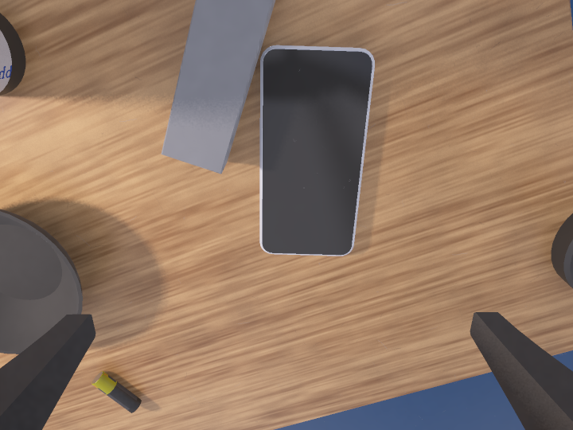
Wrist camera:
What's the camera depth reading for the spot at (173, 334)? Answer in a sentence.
The spot at (173, 334) lies at roughly 0.367 m from the camera.
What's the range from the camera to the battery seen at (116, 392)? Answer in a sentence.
Seen from the camera, the battery seen at (116, 392) lies at a depth of 0.383 m.
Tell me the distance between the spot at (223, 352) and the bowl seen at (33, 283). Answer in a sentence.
The estimated distance from the bowl seen at (33, 283) to the spot at (223, 352) is 0.176 m.
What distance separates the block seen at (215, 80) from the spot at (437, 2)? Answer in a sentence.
The Euclidean distance from the block seen at (215, 80) to the spot at (437, 2) measures 0.148 m.
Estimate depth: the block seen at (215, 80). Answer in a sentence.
Measured from the camera, the block seen at (215, 80) is 0.245 m away.
